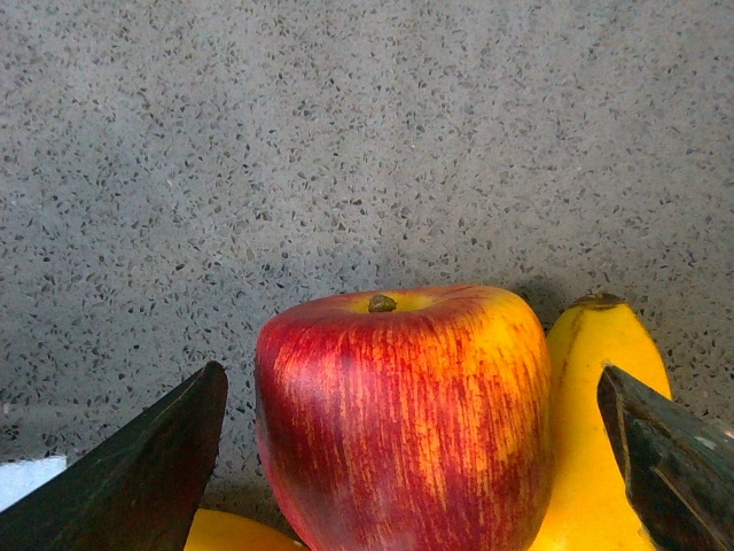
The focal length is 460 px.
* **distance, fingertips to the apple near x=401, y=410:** 22 millimeters
